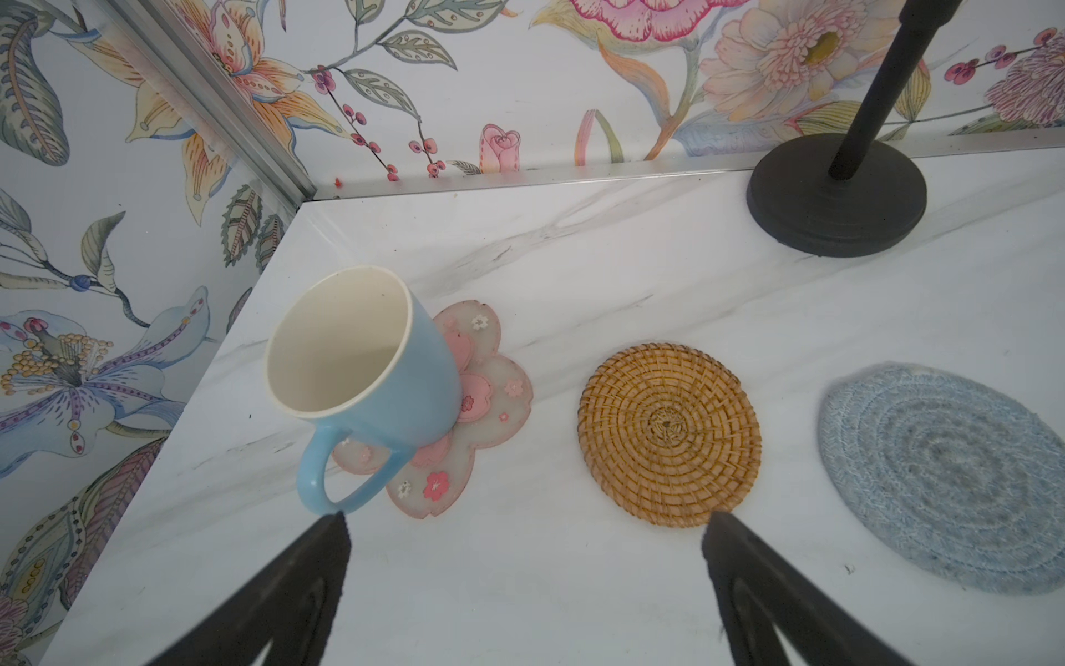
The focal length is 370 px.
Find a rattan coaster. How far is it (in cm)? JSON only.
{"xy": [667, 424], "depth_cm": 23.5}
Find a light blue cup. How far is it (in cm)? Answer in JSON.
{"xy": [364, 329], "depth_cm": 23.9}
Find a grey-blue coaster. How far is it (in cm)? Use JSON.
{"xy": [944, 463], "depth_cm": 19.4}
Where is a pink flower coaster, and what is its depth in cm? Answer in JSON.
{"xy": [427, 487], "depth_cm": 25.0}
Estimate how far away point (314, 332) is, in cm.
21.7
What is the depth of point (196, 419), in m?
0.323
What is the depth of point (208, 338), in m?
0.405
